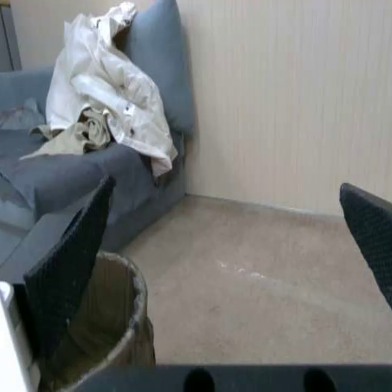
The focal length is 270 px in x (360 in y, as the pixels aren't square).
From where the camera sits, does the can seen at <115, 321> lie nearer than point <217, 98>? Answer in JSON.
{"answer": true}
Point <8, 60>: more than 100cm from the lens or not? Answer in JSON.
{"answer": true}
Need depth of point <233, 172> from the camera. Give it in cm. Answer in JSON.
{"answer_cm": 120}
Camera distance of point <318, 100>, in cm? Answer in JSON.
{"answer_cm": 96}
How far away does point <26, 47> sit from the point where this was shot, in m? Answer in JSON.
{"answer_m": 1.78}
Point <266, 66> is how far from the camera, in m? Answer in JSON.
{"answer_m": 1.02}
